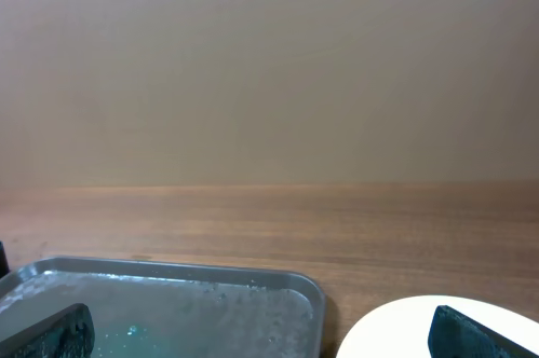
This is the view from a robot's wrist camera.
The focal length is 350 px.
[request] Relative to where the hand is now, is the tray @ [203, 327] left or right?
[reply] That's left.
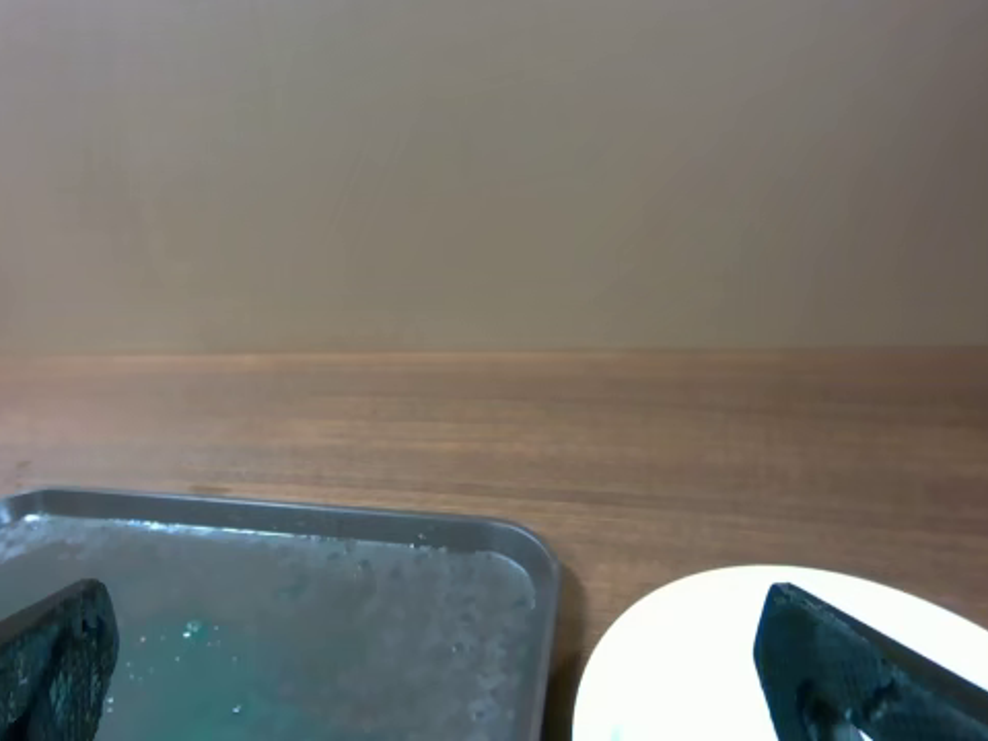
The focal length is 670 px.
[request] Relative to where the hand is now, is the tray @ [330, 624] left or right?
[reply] That's left.
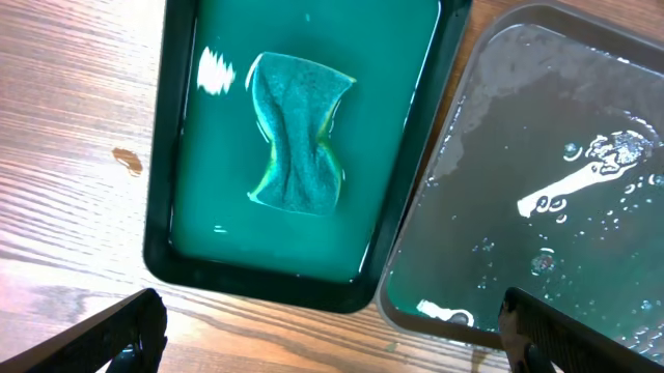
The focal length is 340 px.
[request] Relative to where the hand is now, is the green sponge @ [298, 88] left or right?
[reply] That's left.
